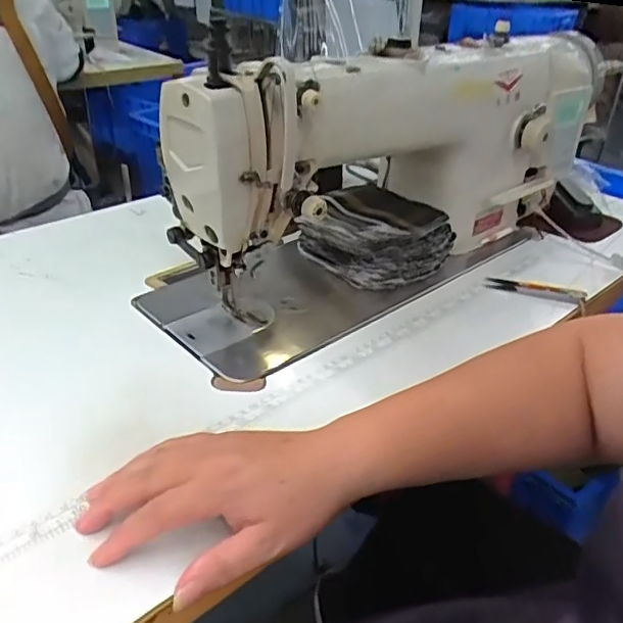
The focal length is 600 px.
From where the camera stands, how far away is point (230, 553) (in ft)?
1.103

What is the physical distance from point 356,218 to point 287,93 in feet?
0.736

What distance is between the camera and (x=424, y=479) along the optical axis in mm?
400

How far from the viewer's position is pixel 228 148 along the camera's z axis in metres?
0.445

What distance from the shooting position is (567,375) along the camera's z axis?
0.405 m

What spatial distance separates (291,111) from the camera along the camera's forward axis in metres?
0.431

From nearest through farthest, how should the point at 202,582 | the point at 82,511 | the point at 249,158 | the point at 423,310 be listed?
the point at 202,582 < the point at 82,511 < the point at 249,158 < the point at 423,310

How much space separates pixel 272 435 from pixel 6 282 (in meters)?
0.390

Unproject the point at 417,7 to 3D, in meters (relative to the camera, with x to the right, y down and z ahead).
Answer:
(0.177, -0.509, 1.000)

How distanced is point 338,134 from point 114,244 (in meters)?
0.312

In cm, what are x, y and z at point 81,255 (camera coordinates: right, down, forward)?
(-25.5, -6.2, 66.1)

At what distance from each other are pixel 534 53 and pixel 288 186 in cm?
37.2

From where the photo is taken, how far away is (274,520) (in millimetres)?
343

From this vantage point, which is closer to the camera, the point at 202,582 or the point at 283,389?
the point at 202,582

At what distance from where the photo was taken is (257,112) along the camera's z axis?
455 millimetres

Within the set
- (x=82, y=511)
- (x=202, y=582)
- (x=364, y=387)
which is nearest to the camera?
(x=202, y=582)

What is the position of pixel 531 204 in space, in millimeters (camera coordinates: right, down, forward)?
(287, -139, 779)

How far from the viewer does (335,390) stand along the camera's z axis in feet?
1.652

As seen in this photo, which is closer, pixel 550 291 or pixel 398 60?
pixel 398 60

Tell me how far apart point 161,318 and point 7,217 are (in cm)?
61.1

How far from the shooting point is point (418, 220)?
0.645 meters

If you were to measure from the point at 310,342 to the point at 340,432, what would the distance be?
19.9 centimetres

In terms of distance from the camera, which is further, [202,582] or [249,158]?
[249,158]
